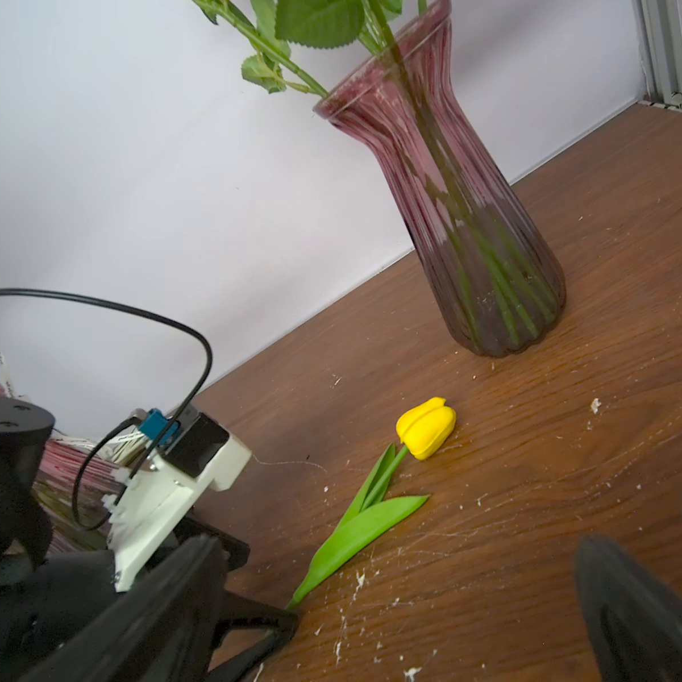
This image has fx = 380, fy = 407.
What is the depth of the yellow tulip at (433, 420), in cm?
28.2
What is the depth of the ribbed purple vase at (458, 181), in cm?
24.7
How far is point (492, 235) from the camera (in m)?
0.266
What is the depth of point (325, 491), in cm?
33.9
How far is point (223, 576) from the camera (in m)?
0.091
